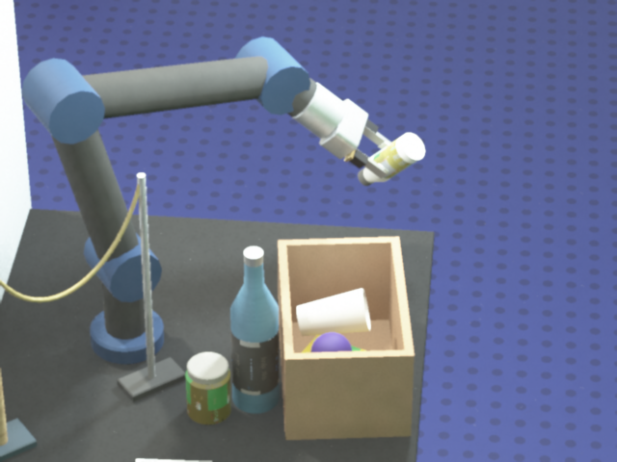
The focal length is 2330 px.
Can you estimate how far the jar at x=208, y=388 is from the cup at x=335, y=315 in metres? 0.24 m
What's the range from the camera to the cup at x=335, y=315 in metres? 3.75 m
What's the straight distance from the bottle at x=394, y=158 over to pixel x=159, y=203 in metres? 1.46 m
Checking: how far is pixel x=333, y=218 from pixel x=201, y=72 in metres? 1.57 m
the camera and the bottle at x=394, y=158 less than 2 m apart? no
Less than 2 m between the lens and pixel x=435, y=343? no
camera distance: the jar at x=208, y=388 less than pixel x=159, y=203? yes
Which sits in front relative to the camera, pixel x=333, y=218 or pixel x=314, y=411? pixel x=314, y=411
